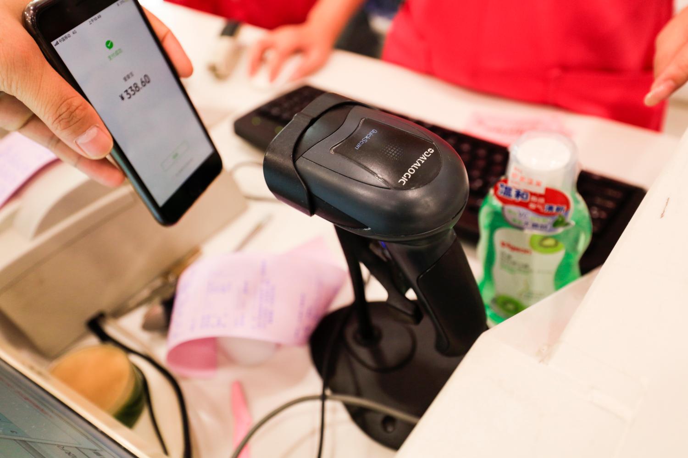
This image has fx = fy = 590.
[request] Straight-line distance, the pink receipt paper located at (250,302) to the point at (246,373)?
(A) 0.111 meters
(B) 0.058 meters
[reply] B
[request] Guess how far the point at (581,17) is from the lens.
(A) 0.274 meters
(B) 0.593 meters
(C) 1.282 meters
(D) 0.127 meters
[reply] B
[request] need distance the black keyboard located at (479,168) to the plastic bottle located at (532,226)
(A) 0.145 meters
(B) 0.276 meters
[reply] A
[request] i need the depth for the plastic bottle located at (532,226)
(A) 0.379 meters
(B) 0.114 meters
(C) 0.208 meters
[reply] A
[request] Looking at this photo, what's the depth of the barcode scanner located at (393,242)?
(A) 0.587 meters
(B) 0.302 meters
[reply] B
